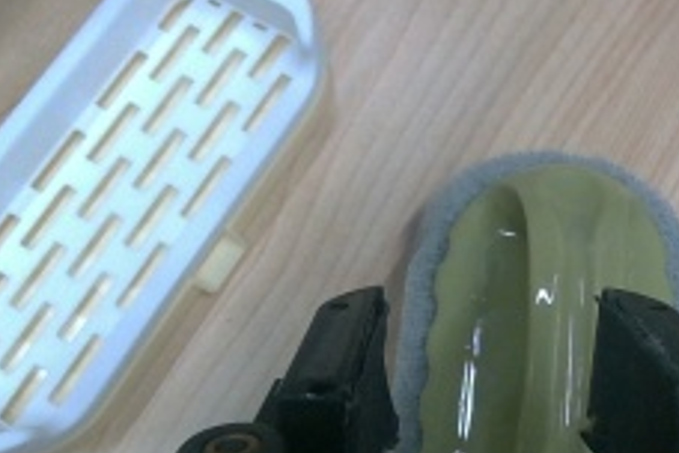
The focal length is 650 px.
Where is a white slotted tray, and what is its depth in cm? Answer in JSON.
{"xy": [25, 287], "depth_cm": 18.5}
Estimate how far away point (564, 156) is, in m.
0.18
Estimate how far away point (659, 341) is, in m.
0.09
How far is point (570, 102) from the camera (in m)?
0.20
